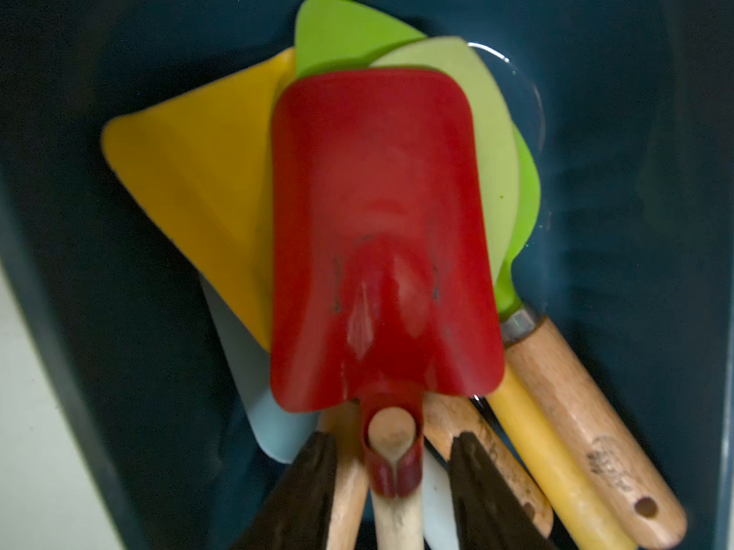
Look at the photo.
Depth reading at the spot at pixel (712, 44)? 0.066 m
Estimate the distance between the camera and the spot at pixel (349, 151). 0.084 m
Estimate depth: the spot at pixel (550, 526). 0.111 m
